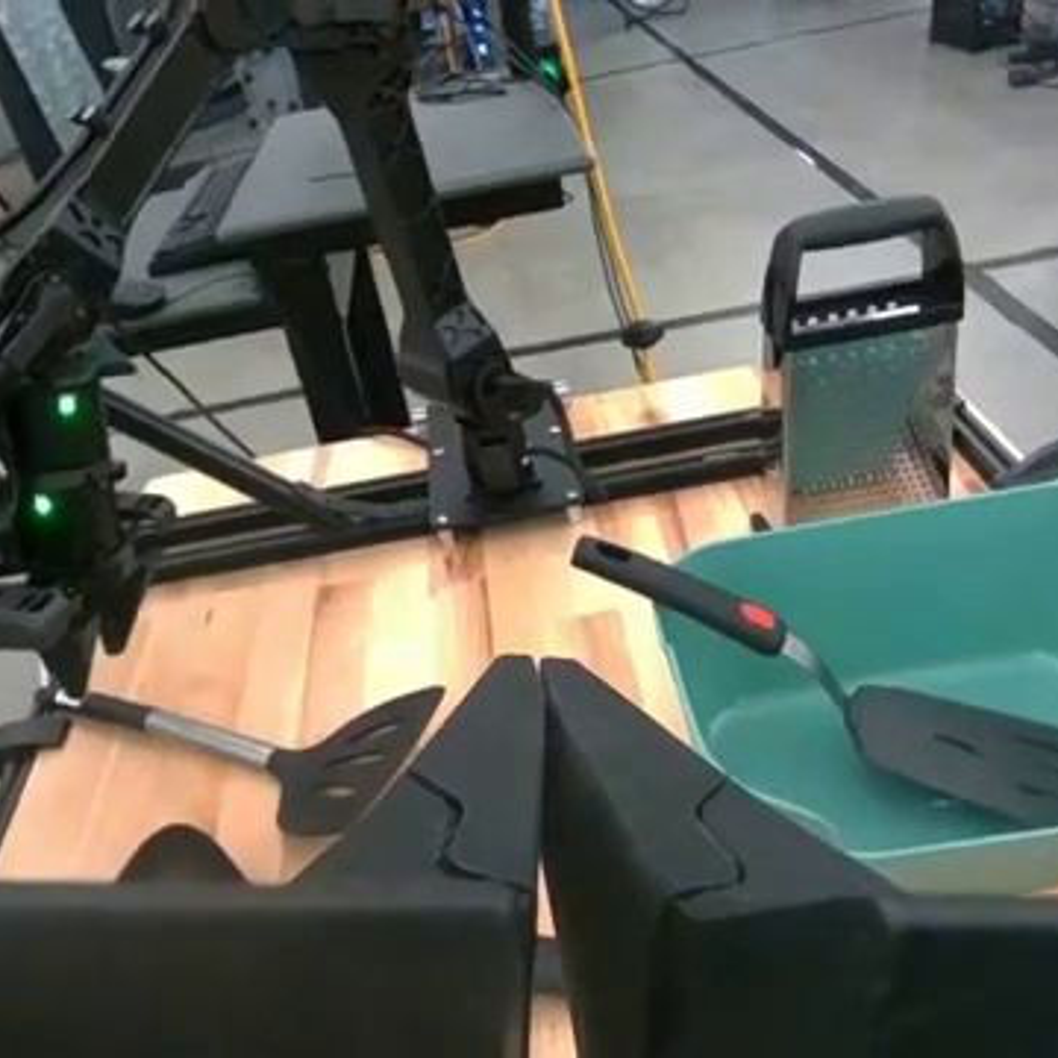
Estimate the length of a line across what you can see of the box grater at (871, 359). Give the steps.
Actual size ≈ 11.6 cm
Endpoints: (764, 363), (952, 356)
Apparent size = √((952 - 764)² + (363 - 356)²) = 188 px
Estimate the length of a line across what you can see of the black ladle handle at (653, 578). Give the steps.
Actual size ≈ 11.7 cm
Endpoints: (580, 544), (785, 640)
Apparent size = √((785 - 580)² + (640 - 544)²) = 226 px
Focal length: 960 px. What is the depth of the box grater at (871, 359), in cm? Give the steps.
Depth = focal length · actual size / apparent size = 960 · 11.6 / 188 = 59.2 cm
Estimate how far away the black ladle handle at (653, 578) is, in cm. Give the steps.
Depth = focal length · actual size / apparent size = 960 · 11.7 / 226 = 49.7 cm
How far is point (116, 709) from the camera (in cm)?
68.3
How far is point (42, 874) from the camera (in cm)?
59.4
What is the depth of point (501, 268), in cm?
359.6
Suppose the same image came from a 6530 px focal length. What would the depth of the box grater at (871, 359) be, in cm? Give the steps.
Depth = focal length · actual size / apparent size = 6530 · 11.6 / 188 = 402.9 cm
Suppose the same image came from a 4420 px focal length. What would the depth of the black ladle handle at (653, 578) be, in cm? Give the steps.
Depth = focal length · actual size / apparent size = 4420 · 11.7 / 226 = 228.8 cm
